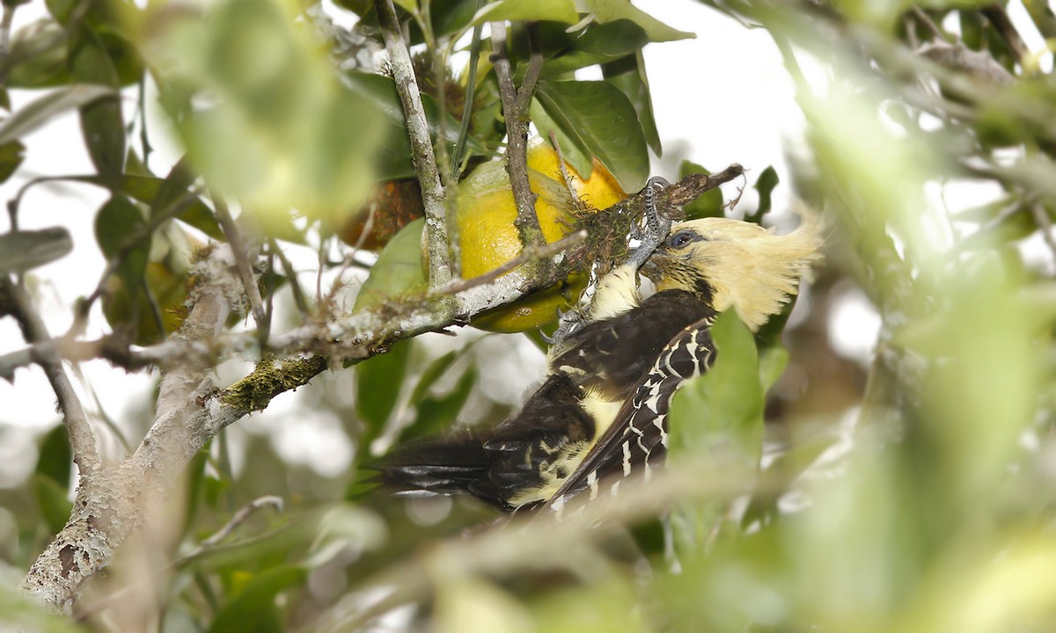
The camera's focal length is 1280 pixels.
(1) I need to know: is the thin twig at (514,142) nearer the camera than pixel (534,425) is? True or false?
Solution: true
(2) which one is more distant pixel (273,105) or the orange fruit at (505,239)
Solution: orange fruit at (505,239)
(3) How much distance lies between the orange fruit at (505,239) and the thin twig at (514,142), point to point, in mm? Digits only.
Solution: 41
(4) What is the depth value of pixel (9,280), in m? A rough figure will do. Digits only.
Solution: 0.42
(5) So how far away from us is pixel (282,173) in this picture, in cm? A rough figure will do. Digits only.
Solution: 27
